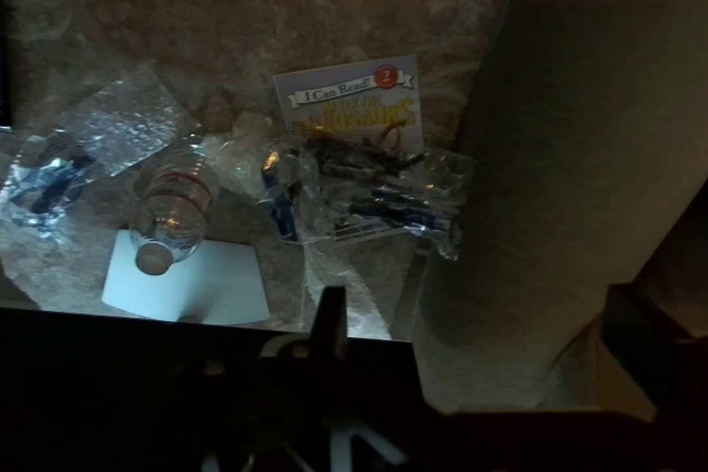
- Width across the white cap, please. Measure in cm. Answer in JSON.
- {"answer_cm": 2.8}
